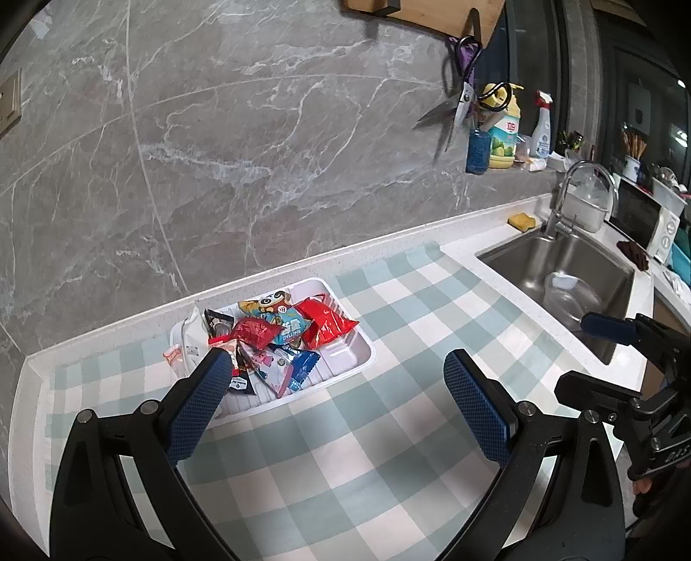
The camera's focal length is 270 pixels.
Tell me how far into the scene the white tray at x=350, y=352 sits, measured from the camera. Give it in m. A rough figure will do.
about 0.42 m

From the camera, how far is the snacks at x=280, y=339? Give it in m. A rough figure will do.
about 0.37 m

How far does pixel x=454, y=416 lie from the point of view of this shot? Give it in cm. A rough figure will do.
about 29 cm

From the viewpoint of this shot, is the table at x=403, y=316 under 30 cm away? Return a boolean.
false

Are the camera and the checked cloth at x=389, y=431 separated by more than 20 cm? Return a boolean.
true

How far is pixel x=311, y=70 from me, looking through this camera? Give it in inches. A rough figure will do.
about 13 in

